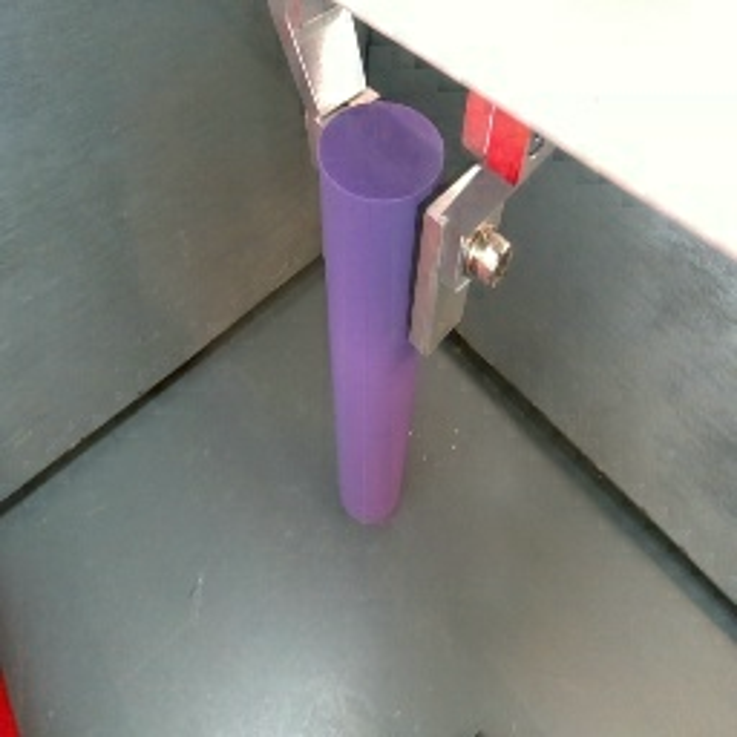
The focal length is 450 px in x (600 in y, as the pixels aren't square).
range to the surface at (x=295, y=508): 0.23 metres
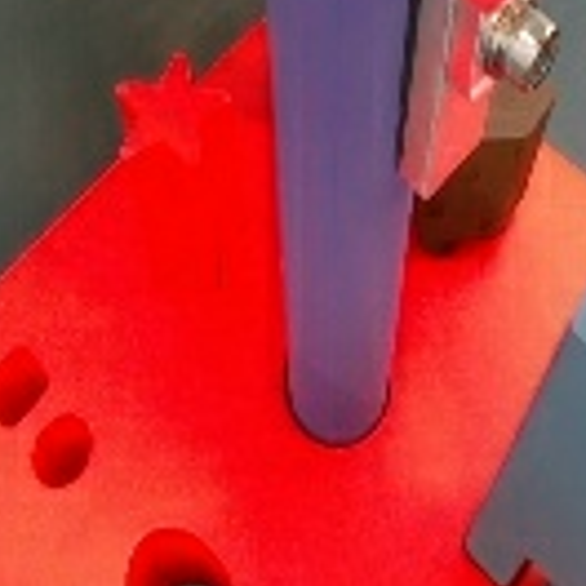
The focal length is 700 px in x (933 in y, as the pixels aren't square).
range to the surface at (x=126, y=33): 0.30 metres
